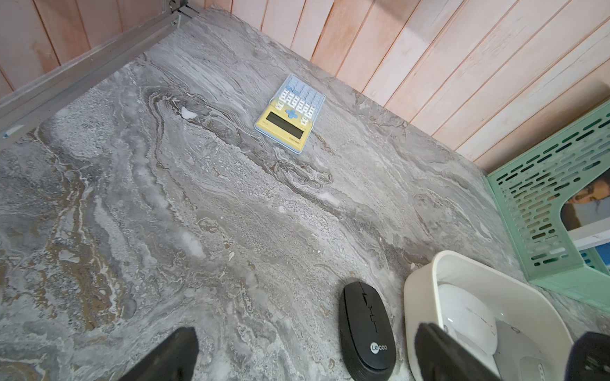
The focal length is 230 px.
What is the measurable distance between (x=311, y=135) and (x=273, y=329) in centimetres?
28.3

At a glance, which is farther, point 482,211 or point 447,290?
point 482,211

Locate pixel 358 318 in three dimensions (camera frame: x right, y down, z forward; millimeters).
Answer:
(57, 129, 244)

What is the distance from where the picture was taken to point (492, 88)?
50.3 centimetres

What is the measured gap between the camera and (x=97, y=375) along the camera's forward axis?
168 millimetres

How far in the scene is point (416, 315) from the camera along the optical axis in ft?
0.891

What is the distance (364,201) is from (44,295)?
36.2 centimetres

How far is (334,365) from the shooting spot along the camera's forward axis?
234mm

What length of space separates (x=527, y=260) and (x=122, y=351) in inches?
25.46

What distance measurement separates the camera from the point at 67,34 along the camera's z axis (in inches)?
12.91

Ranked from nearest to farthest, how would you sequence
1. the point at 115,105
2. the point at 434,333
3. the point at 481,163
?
the point at 434,333, the point at 115,105, the point at 481,163

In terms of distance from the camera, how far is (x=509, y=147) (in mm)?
578

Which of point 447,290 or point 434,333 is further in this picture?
point 447,290

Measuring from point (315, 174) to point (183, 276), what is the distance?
8.52 inches

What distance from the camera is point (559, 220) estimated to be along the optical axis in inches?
17.11

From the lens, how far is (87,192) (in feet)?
0.748

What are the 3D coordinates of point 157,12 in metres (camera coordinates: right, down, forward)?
(-0.283, -0.320, 0.464)

